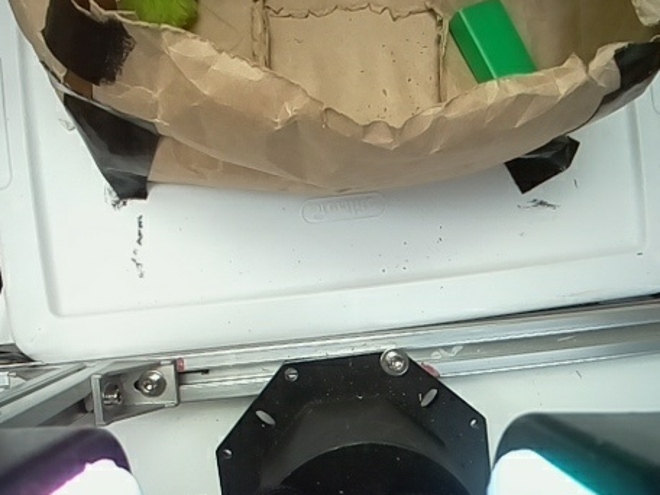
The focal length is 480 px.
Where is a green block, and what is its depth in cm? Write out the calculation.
Location: (488, 39)
Endpoints: (464, 58), (515, 31)
Size in pixels = √((515 − 464)² + (58 − 31)²) = 58 px
True size ≈ 3.4 cm
Depth = focal length × true size ÷ size in pixels = 480 × 3.4 ÷ 58 = 28.1 cm
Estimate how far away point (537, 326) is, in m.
0.290
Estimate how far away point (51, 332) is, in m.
0.302
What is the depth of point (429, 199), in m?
0.295
